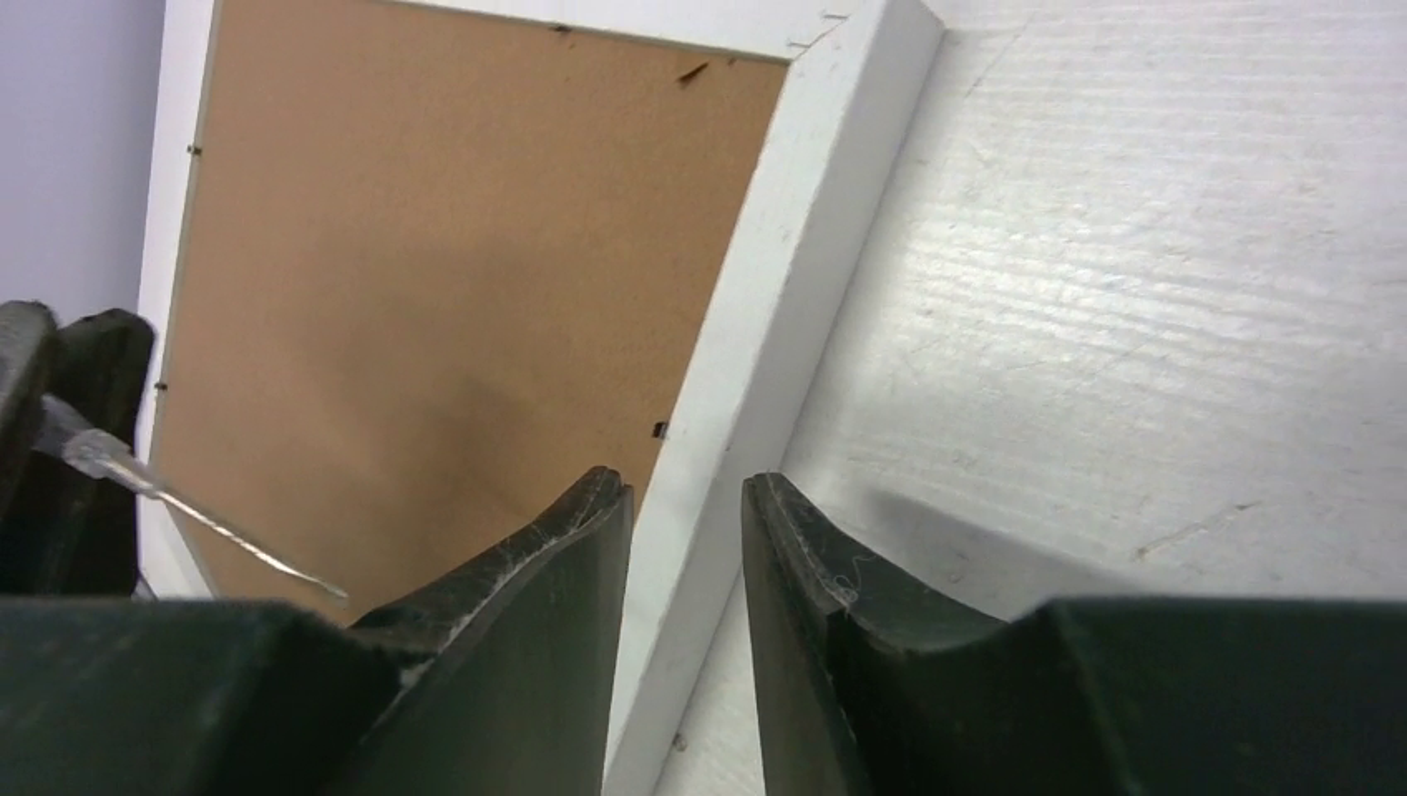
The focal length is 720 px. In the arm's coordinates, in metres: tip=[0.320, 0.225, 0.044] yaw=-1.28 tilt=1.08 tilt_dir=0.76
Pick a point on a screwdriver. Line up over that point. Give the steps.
Screwdriver: at (70, 440)
Where the gripper would land: (735, 480)
Error right in the image ≈ -0.110 m
Error up in the image ≈ 0.009 m
Image right, in the arm's axes = (cos(yaw), sin(yaw)) = (cos(-1.28), sin(-1.28)) = (0.287, -0.958)
Image up, in the arm's axes = (-sin(yaw), cos(yaw)) = (0.958, 0.287)
Move = error right × image right + error up × image up = -0.110 × (0.287, -0.958) + 0.009 × (0.958, 0.287) = (-0.023, 0.108) m
Target = tip + move = (0.320, 0.225) + (-0.023, 0.108) = (0.297, 0.333) m
Distance to move = √((-0.023)² + 0.108²) = 0.110 m
Lined up before the move (within 0.02 m)? 0.110 ≥ 0.02, so no
